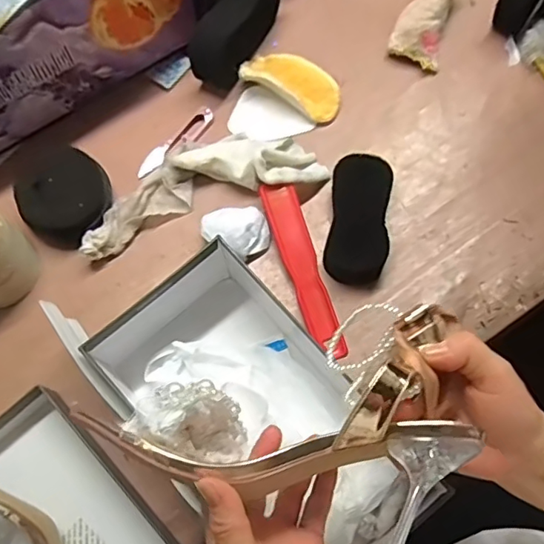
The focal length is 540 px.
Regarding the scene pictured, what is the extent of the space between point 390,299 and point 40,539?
15.51 inches

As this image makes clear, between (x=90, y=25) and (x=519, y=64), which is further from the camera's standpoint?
(x=519, y=64)

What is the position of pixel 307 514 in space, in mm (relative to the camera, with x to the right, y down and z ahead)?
(24, 162, 333)

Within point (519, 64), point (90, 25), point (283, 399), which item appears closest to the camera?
point (283, 399)

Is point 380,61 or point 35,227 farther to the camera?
point 380,61

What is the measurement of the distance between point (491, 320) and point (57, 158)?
466 millimetres

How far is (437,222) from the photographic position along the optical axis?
0.585m

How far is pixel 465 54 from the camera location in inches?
25.74

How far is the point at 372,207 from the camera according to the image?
564mm

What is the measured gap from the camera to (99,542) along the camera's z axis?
47.5 cm

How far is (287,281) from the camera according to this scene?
571mm

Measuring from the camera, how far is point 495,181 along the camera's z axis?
0.607 m

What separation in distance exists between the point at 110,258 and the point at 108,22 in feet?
0.720

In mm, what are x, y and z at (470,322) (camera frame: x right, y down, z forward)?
(201, 56, 541)

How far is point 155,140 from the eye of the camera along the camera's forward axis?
631 millimetres

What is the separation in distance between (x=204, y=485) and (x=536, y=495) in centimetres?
22.5

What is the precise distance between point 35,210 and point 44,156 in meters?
0.061

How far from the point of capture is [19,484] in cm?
48.1

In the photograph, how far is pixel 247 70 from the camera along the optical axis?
2.048 ft

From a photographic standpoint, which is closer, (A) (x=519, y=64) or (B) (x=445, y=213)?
(B) (x=445, y=213)

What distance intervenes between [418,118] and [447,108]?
0.114 ft

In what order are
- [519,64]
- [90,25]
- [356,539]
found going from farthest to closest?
[519,64] → [90,25] → [356,539]

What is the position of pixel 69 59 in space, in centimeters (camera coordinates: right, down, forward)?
(-19.5, -19.5, 58.3)
